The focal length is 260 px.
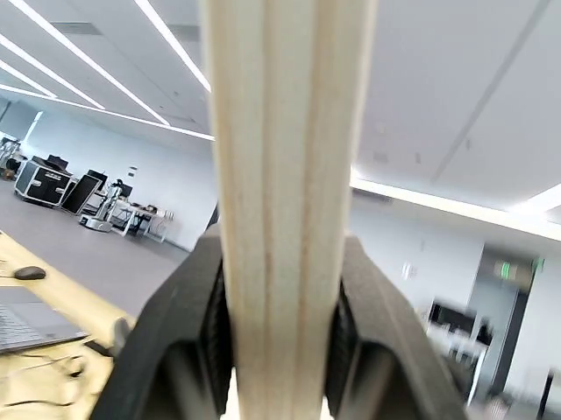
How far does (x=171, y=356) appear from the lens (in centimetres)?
5.1

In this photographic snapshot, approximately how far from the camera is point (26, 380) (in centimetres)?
51.7

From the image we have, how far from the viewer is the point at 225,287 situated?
63mm

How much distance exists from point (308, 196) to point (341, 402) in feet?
0.157

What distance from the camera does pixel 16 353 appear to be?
0.576m

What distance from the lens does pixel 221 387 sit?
2.50 inches

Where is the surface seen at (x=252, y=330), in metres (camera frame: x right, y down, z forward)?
(-0.006, 0.027, 0.064)

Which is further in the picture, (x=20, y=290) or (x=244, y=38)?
(x=20, y=290)

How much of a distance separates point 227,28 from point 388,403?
6.8 centimetres

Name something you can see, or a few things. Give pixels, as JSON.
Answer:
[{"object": "green lit sign", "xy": [505, 269]}]

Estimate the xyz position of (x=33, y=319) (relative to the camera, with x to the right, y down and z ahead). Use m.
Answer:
(-0.651, 0.276, 0.702)

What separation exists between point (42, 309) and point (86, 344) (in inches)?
8.33

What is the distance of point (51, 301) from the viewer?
0.847m

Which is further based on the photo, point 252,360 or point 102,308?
point 102,308

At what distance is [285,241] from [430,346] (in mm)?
33

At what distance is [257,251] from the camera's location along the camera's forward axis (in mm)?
55

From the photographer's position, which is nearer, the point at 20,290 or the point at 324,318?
the point at 324,318

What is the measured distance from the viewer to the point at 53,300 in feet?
2.820
